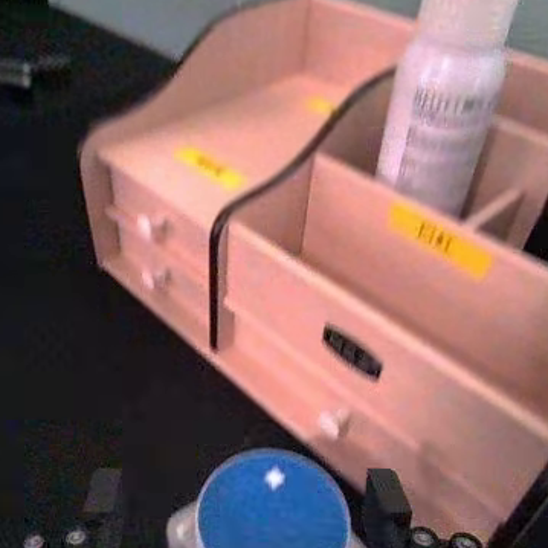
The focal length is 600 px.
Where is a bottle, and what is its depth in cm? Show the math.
Pixel: (452, 67)
Edges: (400, 63), (499, 93)
Apparent size = sqrt((499 - 400)**2 + (93 - 63)**2) = 103 px
Actual size ~ 4.3 cm
Depth = focal length * actual size / apparent size = 600 * 4.3 / 103 = 25.0 cm
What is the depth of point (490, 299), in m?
0.253
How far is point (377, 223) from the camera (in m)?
0.282
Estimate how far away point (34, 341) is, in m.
0.348
